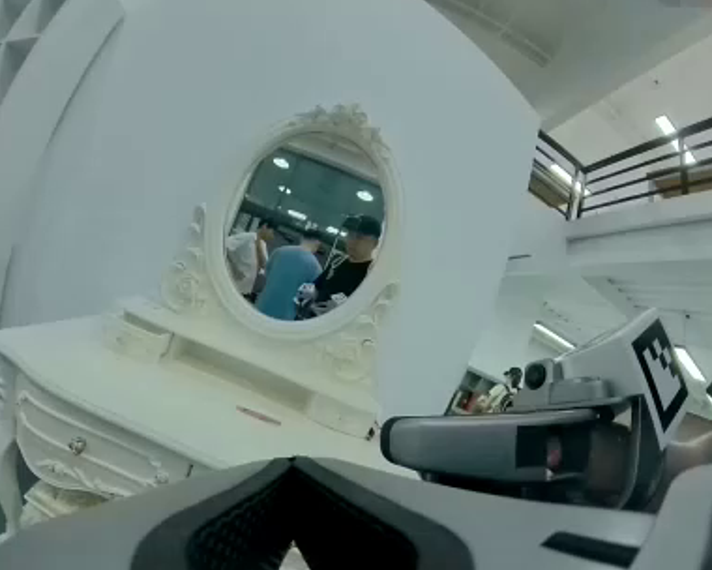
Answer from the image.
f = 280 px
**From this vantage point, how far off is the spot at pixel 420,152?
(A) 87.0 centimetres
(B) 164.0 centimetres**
A

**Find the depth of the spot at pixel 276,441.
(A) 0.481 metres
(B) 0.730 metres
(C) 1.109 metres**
A

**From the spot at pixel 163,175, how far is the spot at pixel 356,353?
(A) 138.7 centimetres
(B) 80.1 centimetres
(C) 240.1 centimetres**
B

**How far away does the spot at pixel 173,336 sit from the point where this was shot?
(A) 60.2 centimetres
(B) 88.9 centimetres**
A

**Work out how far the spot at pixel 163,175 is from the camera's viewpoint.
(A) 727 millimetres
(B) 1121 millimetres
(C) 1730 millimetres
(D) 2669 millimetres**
A

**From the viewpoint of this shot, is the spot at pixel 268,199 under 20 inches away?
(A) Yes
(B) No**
B

